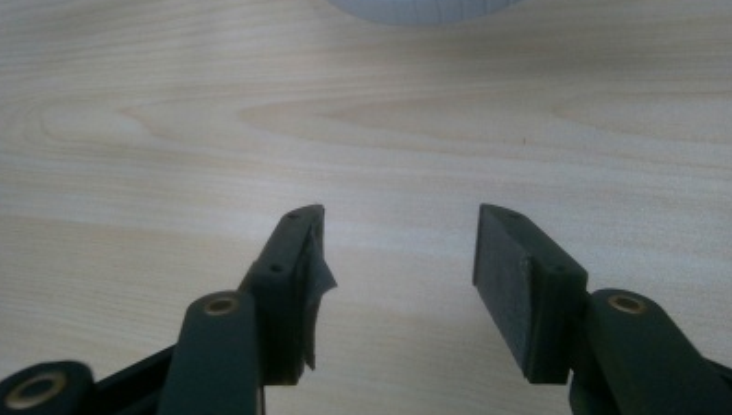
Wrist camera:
How far away from the viewer does the spot at pixel column 648, row 39 sit? Round it.
6in.
How far away from the viewer does the spot at pixel column 421, row 248 sit? Round it.
6in.
How far away from the viewer does the spot at pixel column 24, row 93 sit? Round it.
10in.
How far away from the viewer does the spot at pixel column 375, row 369 sit? Round it.
6in.
How far away from the viewer does the spot at pixel column 227, row 283 sit? Round it.
7in.
